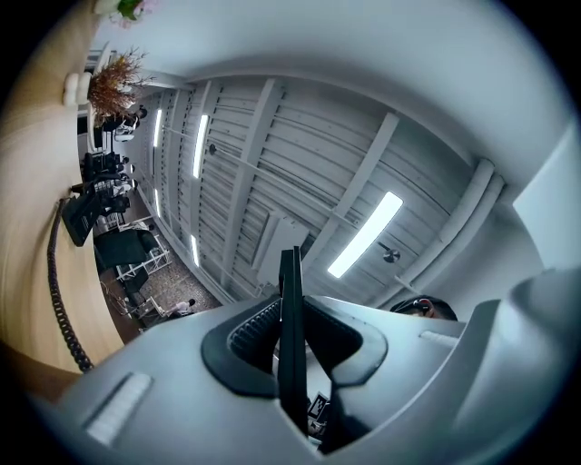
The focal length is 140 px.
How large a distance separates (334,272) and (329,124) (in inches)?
78.59

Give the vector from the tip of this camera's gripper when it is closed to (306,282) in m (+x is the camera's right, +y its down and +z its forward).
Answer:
(0.331, 1.038, 2.648)

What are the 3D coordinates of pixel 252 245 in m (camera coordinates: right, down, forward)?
(-0.854, 0.335, 3.050)

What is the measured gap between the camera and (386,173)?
4.879 ft

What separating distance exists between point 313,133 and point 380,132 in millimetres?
924

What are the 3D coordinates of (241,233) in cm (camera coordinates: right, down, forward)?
(-112.6, 6.6, 308.7)

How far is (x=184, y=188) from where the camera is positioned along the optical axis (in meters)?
3.652

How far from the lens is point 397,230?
1.653 meters

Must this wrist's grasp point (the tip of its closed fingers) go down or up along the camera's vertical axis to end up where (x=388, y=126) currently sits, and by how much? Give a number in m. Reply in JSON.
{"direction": "up", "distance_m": 1.191}

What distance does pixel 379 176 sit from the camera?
1546mm

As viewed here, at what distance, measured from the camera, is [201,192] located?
3311mm

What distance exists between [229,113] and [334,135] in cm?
220.1

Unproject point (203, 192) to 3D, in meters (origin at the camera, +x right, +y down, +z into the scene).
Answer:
(-2.322, -1.024, 3.258)

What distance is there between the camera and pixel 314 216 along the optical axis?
2146 millimetres

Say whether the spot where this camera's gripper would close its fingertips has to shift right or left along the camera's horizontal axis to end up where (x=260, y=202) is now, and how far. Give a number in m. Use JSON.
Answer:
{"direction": "left", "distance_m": 0.581}

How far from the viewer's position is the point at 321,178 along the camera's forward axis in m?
1.903

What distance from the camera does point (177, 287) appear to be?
3.512 meters

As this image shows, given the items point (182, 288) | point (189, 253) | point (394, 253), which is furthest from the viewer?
point (189, 253)

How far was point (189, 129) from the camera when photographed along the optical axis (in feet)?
9.025

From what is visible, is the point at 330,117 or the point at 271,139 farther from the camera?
the point at 271,139

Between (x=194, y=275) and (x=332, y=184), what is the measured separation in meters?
5.067

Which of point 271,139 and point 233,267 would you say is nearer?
point 271,139

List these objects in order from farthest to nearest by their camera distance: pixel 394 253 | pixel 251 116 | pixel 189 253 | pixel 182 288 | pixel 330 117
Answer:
pixel 189 253 > pixel 182 288 > pixel 251 116 > pixel 330 117 > pixel 394 253

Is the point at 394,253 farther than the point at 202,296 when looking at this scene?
No

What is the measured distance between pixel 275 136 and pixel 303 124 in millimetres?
503

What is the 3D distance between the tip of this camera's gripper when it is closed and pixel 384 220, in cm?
144.5

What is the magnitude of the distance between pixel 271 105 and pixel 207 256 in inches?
172.85
